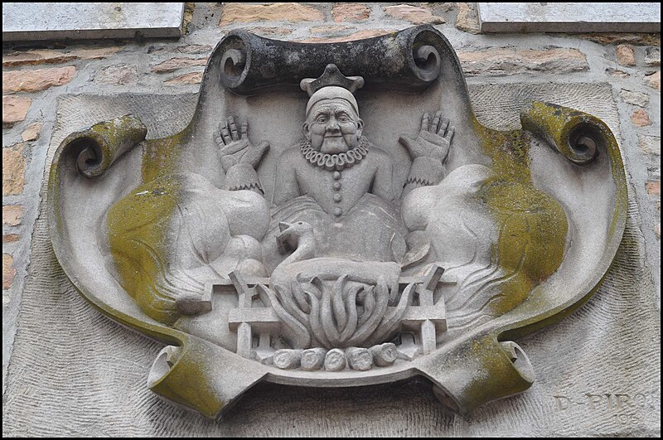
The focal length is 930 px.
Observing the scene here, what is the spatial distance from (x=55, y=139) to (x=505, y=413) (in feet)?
6.99

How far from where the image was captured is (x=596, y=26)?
13.9ft

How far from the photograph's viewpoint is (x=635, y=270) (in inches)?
126

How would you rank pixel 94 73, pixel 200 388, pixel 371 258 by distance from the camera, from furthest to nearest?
1. pixel 94 73
2. pixel 371 258
3. pixel 200 388

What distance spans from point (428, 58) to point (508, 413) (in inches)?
59.8

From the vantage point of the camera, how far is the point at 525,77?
4.04 m

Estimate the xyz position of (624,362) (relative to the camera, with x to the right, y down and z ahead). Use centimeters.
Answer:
(93, 45, 296)

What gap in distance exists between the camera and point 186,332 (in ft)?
9.61

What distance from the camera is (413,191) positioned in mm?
3373

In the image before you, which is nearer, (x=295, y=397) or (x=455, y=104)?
(x=295, y=397)

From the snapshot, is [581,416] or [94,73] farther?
[94,73]

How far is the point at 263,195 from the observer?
3469 millimetres

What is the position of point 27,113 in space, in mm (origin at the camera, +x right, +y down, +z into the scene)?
(-1284, -452, 3936)

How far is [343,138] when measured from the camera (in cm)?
346

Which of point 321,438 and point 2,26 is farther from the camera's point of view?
point 2,26

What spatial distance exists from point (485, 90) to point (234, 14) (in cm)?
133

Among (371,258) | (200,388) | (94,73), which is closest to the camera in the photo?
(200,388)

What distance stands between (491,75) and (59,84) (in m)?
1.89

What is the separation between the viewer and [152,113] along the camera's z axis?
12.8ft

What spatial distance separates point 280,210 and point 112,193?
619 mm

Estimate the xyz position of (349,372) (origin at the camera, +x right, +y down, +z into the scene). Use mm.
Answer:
(53, 450, 2748)

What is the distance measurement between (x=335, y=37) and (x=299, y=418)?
6.83ft

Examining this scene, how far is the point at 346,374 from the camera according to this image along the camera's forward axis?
8.96 feet
